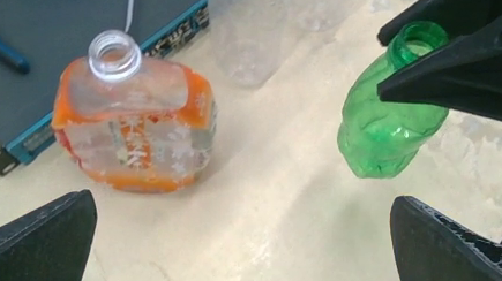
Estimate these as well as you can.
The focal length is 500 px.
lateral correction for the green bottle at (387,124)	Right by 82 mm
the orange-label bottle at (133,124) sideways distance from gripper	Left by 87 mm
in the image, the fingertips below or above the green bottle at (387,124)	Below
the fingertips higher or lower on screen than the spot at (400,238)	Higher
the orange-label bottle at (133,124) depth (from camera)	352 mm
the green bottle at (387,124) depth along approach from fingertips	122 mm
